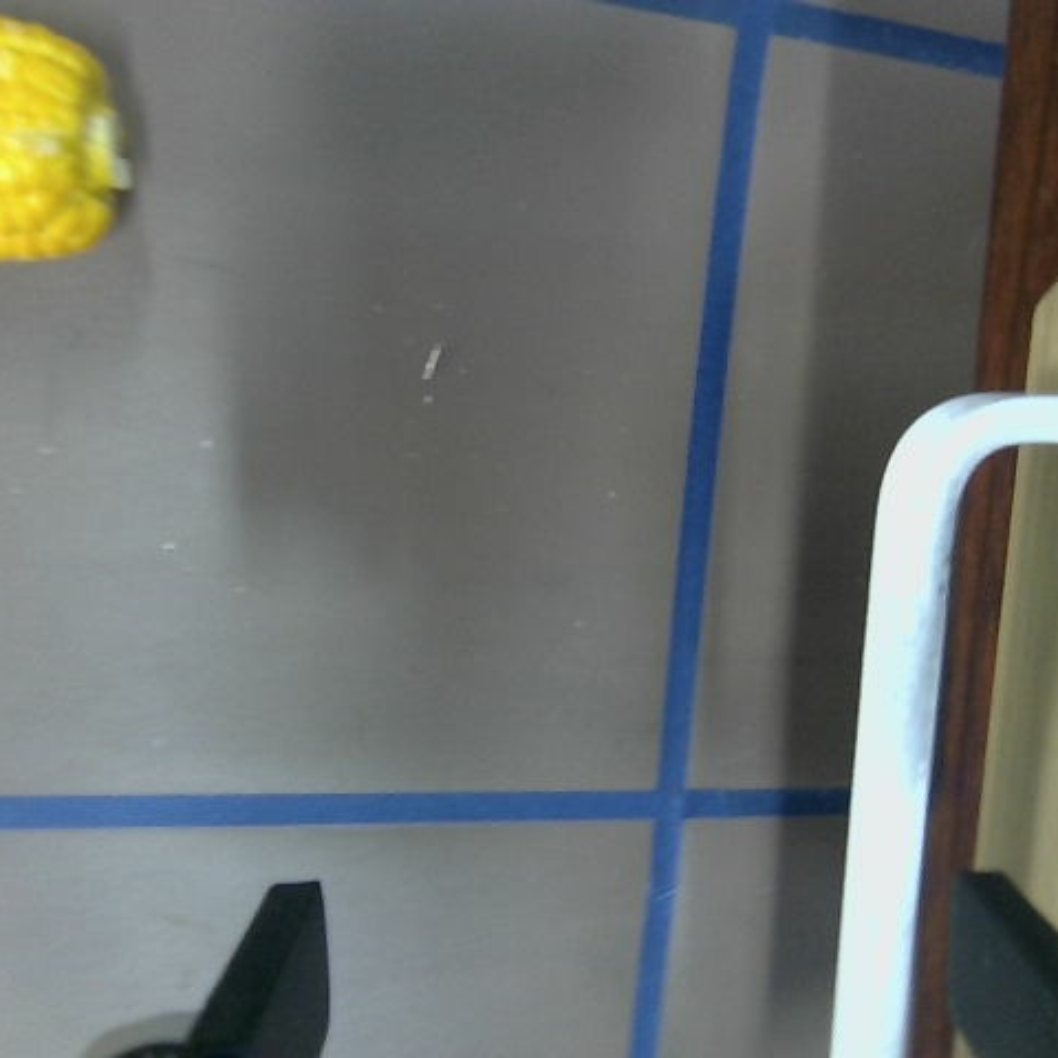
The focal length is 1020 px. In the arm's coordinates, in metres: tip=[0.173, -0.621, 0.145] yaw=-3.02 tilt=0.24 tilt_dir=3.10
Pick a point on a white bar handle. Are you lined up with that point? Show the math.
White bar handle: pixel (937, 452)
Going straight down, the gripper lands at: (475, 650)
Error right in the image ≈ 0.053 m
Error up in the image ≈ 0.068 m
Image right, in the arm's axes = (cos(yaw), sin(yaw)) = (cos(-3.02), sin(-3.02)) = (-0.993, -0.121)
Image up, in the arm's axes = (-sin(yaw), cos(yaw)) = (0.121, -0.993)
Move = error right × image right + error up × image up = 0.053 × (-0.993, -0.121) + 0.068 × (0.121, -0.993) = (-0.044, -0.074) m
New position = tip + move = (0.173, -0.621) + (-0.044, -0.074) = (0.129, -0.695) m
Length of the move = √((-0.044)² + (-0.074)²) = 0.086 m
Lined up (within 0.02 m)? 0.086 ≥ 0.02, so no
